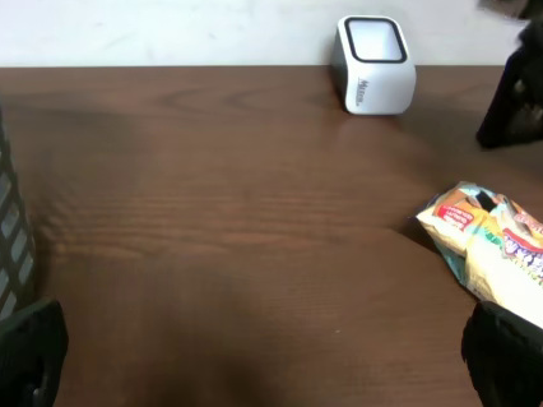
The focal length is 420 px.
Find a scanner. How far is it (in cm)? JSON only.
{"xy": [375, 63], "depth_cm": 49.1}
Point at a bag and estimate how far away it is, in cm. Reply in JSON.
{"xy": [541, 266], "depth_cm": 31.8}
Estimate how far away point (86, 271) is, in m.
0.327
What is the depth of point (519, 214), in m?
0.346
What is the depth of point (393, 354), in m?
0.297
